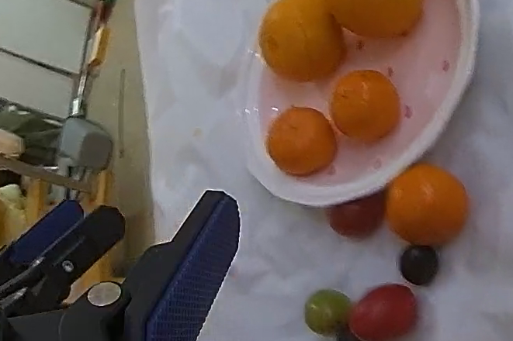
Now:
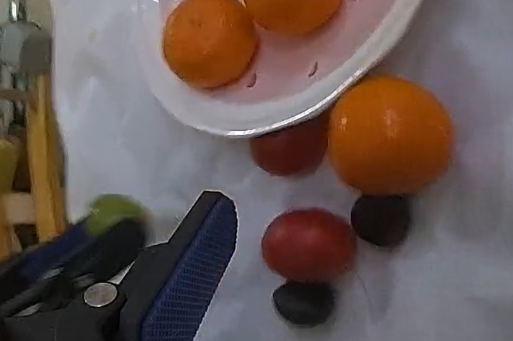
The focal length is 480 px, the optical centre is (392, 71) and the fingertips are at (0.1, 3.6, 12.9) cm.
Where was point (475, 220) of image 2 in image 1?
[483, 263]
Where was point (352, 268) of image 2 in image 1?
[397, 305]
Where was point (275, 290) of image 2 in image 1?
[336, 327]
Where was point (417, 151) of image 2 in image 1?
[445, 212]
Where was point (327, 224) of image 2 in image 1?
[382, 272]
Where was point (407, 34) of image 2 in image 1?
[442, 137]
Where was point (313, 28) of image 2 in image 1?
[378, 136]
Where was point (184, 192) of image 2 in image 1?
[268, 254]
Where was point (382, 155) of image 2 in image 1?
[421, 215]
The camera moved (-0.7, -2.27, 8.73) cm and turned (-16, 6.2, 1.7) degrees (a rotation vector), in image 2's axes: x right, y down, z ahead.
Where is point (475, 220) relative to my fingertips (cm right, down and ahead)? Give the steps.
Same point in image 1: (483, 263)
Lens distortion: too large to triangulate
Depth: about 15.7 cm
Right of the camera: about 2.8 cm
Down from the camera: about 5.1 cm
Offset = (right, down, depth) - fingertips = (2.8, 5.1, 15.7) - (0.1, 3.6, 12.9) = (2.7, 1.5, 2.8) cm
Would the fingertips close on that exact spot? no
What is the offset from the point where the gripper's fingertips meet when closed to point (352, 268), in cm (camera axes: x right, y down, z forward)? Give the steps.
Same point in image 1: (397, 305)
Lens distortion: too large to triangulate
Depth: about 18.3 cm
Right of the camera: about -1.6 cm
Down from the camera: about 8.0 cm
Offset = (right, down, depth) - fingertips = (-1.6, 8.0, 18.3) - (0.1, 3.6, 12.9) = (-1.7, 4.4, 5.4) cm
Would the fingertips close on that exact spot? no
